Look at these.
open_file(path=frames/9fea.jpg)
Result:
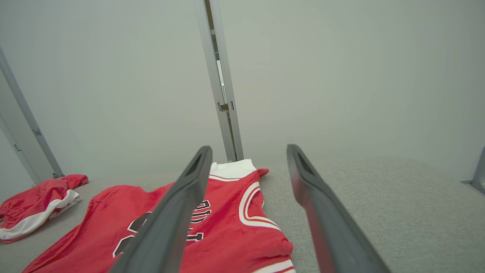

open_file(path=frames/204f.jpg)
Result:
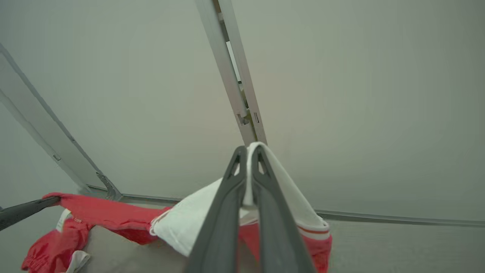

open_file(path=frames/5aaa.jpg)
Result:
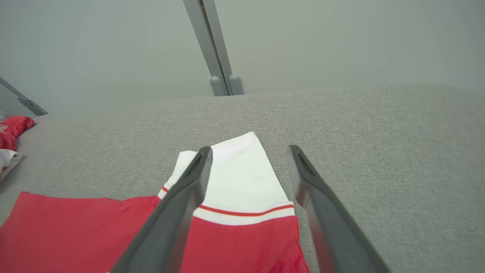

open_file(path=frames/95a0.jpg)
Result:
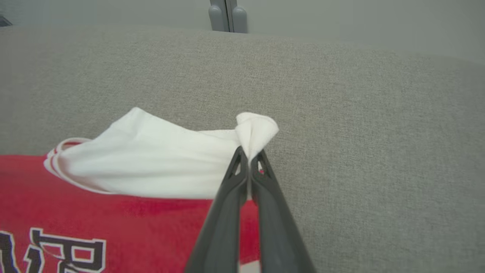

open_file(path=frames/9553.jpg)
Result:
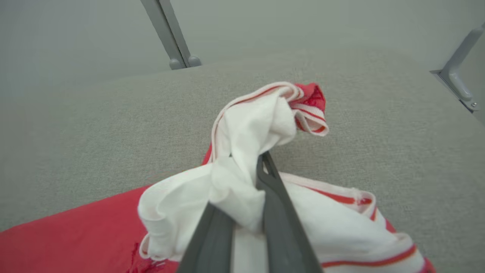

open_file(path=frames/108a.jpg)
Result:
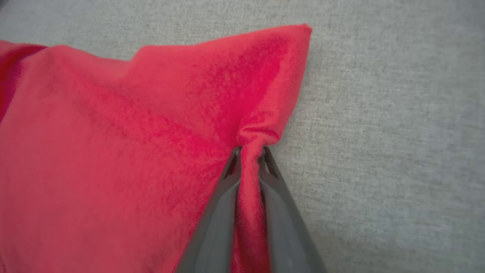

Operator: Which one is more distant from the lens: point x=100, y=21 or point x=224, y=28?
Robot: Point x=100, y=21 sits farther back.
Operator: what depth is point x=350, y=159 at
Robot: About 3.8 inches from the camera.
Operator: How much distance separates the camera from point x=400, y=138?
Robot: I'd say 3.7 inches.
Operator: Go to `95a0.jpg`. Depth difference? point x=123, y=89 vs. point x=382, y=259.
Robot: Point x=123, y=89 sits 3.2 inches further back.
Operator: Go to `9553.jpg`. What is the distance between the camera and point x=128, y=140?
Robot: About 10.2 inches.
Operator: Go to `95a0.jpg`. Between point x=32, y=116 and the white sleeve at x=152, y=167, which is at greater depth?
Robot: I'd go with point x=32, y=116.
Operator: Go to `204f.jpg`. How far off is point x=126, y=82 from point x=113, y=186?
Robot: About 31.5 inches, straight-line.
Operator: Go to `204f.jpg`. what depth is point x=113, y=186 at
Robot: Looks like 44.9 inches.
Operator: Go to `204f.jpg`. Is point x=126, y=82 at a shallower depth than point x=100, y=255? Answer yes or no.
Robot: No
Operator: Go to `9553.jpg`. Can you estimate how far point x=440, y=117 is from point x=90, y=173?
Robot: My estimate is 18.1 inches.
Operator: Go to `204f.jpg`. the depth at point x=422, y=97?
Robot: Estimated at 15.4 inches.
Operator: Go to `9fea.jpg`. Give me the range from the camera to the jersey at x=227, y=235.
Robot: About 11.3 inches from the camera.
